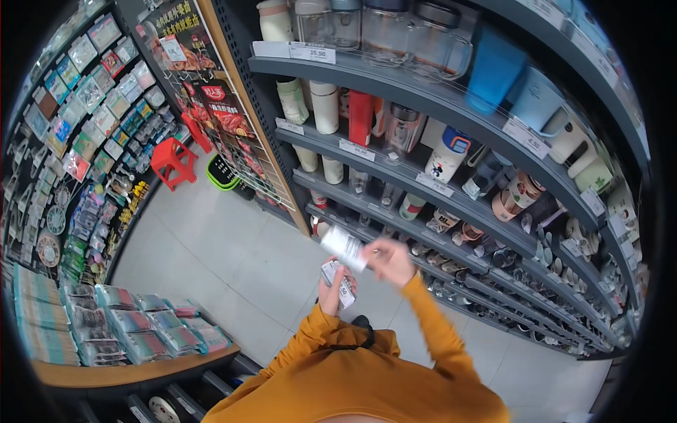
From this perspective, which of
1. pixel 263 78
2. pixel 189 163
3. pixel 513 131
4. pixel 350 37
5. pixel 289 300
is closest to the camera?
pixel 513 131

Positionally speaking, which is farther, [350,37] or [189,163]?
[189,163]

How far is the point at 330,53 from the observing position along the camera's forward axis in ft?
0.999

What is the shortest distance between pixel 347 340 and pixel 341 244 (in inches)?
12.49

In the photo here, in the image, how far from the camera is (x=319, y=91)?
1.527ft

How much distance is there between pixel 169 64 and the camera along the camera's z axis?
0.436 metres

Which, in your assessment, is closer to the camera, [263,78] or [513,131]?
[513,131]

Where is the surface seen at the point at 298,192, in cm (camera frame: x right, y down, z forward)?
(-15.0, -12.8, 116.0)

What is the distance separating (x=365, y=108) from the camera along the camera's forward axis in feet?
1.406

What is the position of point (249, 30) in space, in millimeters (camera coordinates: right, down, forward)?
(-167, -403, 317)

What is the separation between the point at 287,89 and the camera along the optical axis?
49.1 cm

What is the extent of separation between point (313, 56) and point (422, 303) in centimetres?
50.7

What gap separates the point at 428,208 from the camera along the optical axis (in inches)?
28.17

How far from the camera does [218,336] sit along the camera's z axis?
3.787 ft

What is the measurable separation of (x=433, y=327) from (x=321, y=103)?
1.888ft

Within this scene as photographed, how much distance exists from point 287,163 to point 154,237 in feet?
6.549

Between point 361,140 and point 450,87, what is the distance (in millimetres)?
276

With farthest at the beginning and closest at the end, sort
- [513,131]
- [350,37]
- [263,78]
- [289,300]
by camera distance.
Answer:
[289,300], [263,78], [350,37], [513,131]

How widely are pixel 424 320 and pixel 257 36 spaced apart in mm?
696

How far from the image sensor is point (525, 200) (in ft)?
1.106

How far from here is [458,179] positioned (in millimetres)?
495

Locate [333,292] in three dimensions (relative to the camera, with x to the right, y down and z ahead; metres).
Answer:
(0.015, 0.150, 0.410)

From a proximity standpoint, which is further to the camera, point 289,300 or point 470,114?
point 289,300
